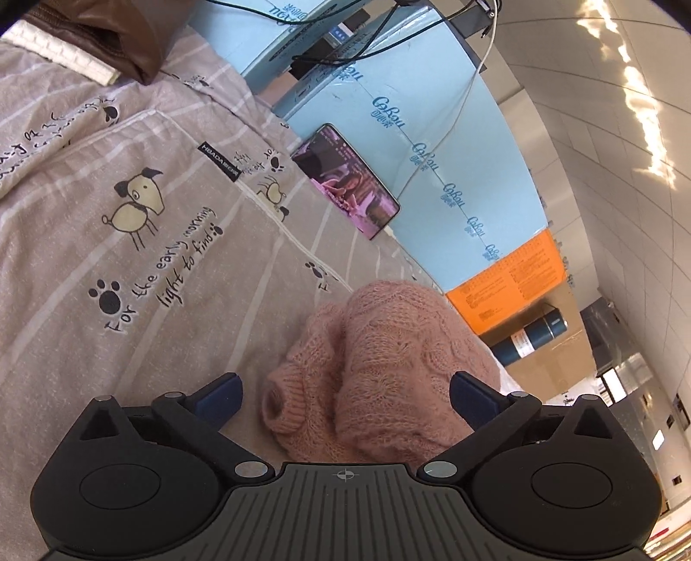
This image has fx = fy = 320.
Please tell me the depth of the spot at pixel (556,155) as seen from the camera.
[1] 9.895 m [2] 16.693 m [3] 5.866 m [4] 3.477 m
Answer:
[4]
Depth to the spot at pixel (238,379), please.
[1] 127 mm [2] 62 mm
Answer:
[1]
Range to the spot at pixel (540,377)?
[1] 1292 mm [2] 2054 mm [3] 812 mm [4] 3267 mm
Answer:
[3]
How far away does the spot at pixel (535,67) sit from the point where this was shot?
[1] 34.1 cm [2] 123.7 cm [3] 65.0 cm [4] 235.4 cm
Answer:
[4]
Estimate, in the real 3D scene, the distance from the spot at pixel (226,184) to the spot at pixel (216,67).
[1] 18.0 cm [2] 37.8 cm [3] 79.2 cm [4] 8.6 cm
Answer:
[1]
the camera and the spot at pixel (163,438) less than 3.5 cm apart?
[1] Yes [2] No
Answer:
[2]
